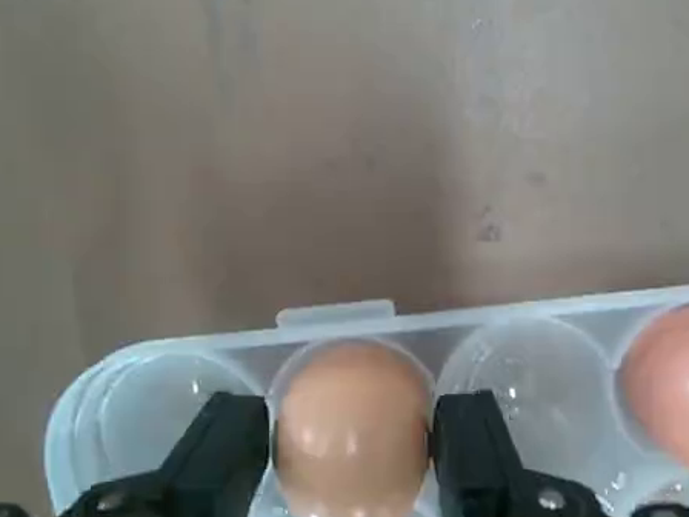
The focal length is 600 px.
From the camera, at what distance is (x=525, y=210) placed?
17.7cm

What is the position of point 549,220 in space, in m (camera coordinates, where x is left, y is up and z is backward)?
(-0.063, 0.012, -0.177)

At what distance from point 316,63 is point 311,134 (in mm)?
21

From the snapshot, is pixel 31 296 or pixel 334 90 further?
pixel 31 296

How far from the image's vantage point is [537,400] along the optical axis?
17.2 centimetres

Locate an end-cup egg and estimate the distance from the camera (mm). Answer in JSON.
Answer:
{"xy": [349, 436], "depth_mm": 129}

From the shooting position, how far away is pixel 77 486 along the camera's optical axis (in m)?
0.17

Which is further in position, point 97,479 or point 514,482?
point 97,479

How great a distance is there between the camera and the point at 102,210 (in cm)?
19.2

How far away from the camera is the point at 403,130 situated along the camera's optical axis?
17.7 centimetres

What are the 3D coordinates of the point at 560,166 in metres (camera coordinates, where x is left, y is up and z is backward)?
(-0.065, 0.028, -0.174)

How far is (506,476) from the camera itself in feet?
0.34

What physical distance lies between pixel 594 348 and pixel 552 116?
0.07m

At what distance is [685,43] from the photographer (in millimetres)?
163

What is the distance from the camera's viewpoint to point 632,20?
0.16 meters

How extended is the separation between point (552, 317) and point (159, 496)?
102mm

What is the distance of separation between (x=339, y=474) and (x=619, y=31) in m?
0.14

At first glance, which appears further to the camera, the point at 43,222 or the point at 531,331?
the point at 43,222
